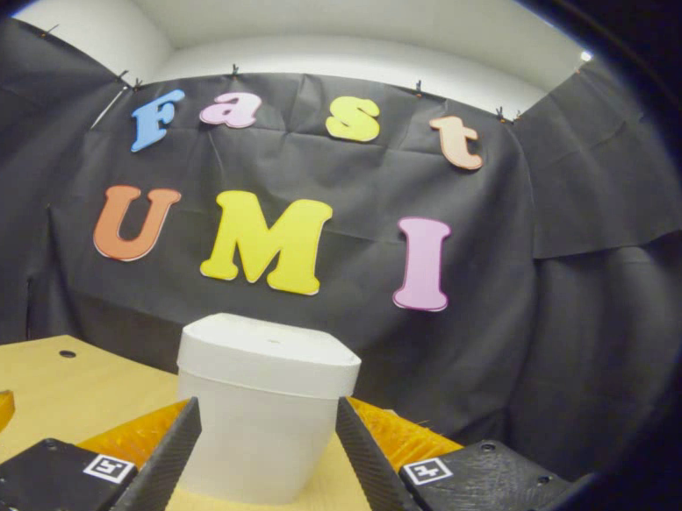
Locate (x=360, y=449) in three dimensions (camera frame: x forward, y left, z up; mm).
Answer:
(99, -15, -98)

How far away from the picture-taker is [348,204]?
0.841 meters

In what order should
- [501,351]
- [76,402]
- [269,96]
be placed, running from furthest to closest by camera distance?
[269,96] → [501,351] → [76,402]

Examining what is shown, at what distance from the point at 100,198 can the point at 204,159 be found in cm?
42.8

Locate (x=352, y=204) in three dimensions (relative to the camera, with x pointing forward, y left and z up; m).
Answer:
(0.843, -0.039, 0.174)

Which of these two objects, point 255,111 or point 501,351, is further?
point 255,111

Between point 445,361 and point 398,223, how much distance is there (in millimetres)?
491

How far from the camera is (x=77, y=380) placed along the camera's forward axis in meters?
0.372

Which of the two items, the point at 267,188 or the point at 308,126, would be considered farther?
the point at 308,126

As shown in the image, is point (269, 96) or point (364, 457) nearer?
point (364, 457)

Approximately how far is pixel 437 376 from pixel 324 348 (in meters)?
0.612

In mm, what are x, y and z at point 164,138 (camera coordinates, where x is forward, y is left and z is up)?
(817, 621, 528)

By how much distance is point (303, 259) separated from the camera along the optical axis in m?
0.787

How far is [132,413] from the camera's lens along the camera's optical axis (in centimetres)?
36.6

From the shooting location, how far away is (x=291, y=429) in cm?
23.9

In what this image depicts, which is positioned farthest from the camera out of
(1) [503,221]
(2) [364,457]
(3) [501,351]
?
(1) [503,221]

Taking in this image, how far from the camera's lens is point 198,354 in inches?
9.01

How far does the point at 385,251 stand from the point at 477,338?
1.404 ft

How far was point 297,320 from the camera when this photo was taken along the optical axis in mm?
756

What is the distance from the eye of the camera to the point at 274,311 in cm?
75.3

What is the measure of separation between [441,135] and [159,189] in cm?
102.3

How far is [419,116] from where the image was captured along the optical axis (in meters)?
0.947

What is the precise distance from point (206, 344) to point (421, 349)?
2.252 ft
